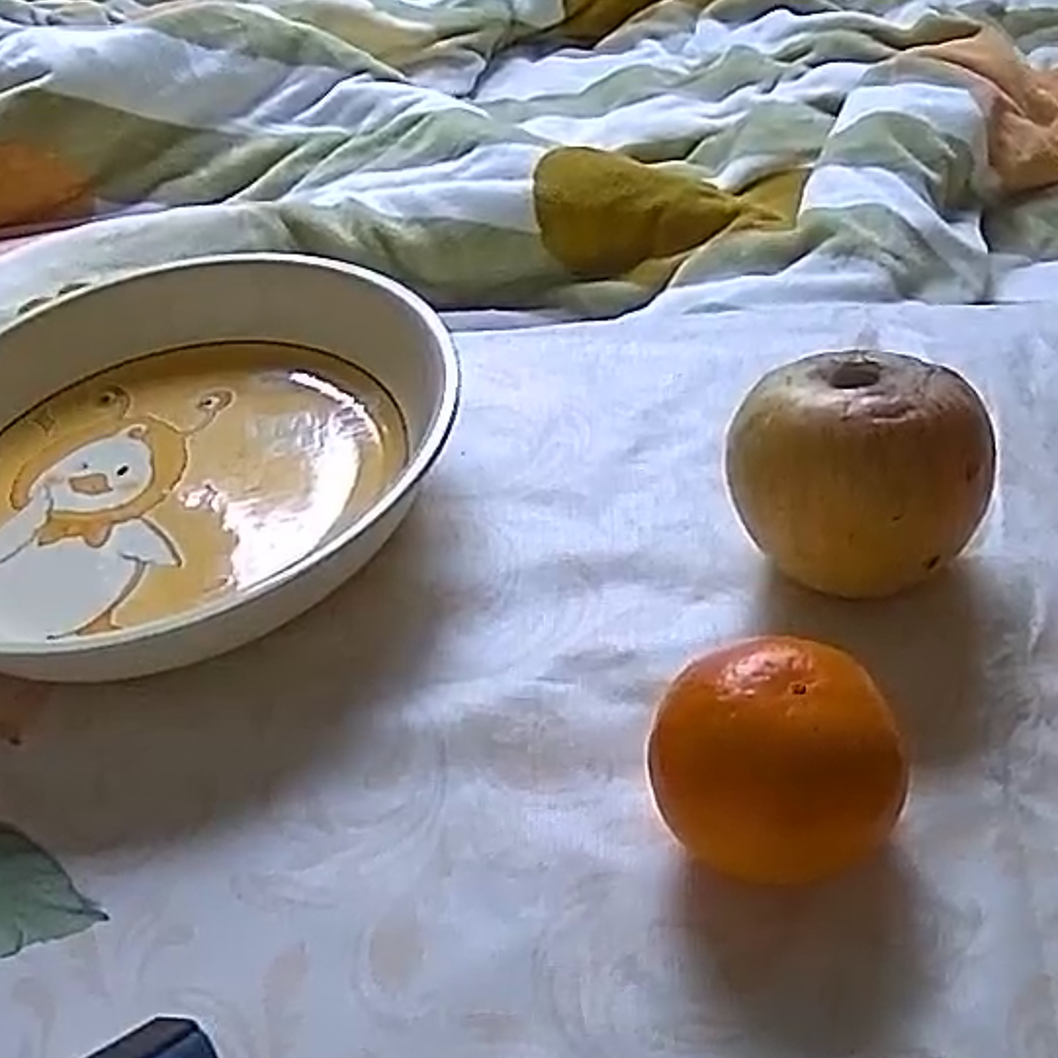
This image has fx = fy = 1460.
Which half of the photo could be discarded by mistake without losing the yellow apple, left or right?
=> Left
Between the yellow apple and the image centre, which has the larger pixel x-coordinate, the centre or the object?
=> The object
